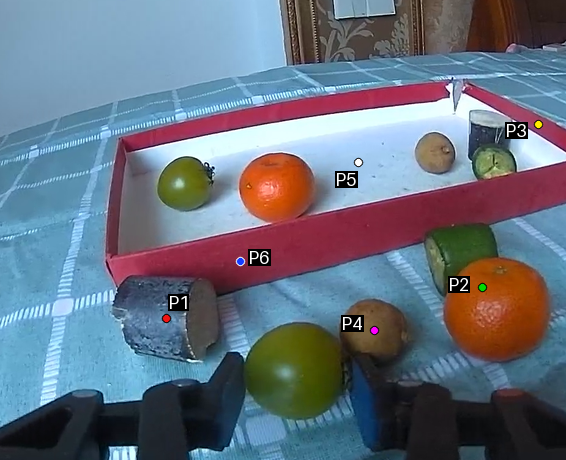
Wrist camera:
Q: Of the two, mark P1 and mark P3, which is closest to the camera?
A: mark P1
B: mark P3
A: A
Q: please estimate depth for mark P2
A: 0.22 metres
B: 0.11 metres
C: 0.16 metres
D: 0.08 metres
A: C
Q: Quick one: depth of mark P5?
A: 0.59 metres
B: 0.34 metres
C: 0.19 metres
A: B
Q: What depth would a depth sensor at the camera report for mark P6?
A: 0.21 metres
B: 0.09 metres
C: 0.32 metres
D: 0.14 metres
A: A
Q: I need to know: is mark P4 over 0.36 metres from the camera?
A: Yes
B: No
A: B
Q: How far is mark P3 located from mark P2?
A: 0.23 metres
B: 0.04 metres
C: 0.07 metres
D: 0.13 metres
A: A
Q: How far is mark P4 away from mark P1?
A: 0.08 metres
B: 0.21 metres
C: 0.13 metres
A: A
